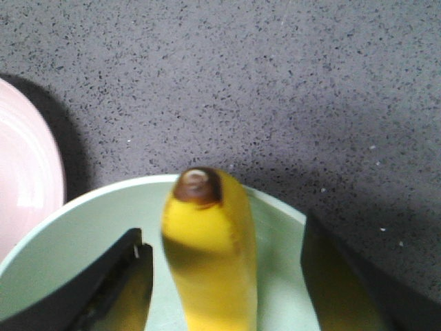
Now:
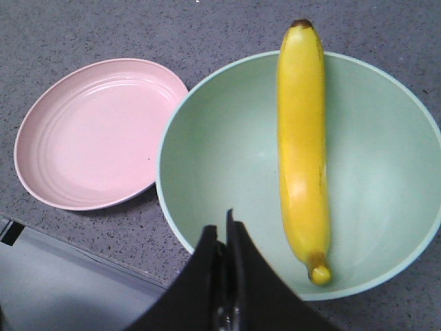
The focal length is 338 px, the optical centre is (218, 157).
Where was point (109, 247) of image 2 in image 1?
out of view
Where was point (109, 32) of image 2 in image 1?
out of view
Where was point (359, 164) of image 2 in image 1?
[304, 308]
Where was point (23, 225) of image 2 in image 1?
out of view
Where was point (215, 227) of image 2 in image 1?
on the gripper
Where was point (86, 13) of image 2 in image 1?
out of view
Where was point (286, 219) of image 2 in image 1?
out of view
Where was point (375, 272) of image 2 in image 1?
out of view
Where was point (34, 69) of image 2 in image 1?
out of view
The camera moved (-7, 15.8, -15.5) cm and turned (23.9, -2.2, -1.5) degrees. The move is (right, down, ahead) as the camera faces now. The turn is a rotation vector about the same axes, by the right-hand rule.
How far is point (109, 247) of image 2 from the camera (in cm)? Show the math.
In image 1: out of view, so can't triangulate
Depth ~ 32.4 cm
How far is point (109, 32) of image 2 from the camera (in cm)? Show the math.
In image 1: out of view, so can't triangulate
Depth ~ 48.9 cm
